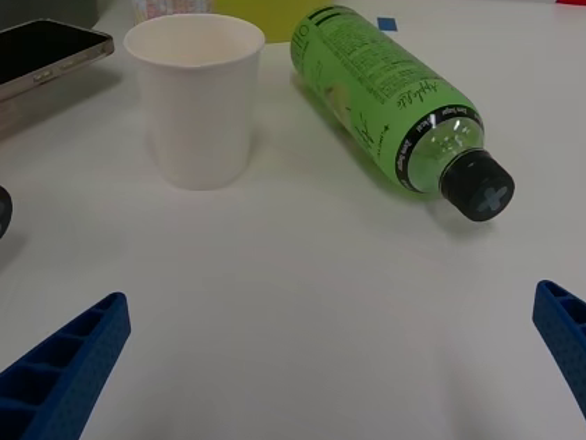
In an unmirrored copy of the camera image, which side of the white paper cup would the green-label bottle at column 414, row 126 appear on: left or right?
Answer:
right
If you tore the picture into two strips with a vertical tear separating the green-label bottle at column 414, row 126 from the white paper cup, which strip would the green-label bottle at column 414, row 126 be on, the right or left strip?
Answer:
right
